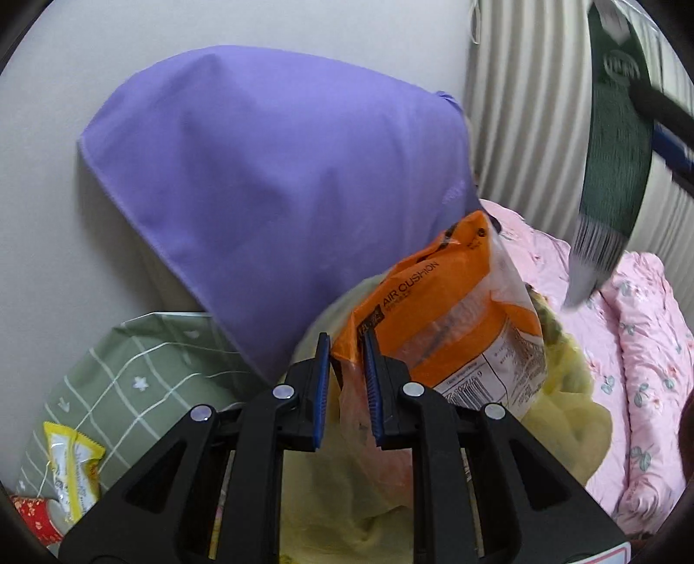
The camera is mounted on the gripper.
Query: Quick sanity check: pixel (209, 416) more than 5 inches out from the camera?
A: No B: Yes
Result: A
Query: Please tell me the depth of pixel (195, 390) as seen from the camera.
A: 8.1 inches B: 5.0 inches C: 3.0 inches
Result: A
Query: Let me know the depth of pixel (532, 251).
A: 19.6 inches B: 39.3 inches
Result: B
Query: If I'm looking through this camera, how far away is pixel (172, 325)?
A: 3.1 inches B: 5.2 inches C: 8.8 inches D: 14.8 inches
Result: C
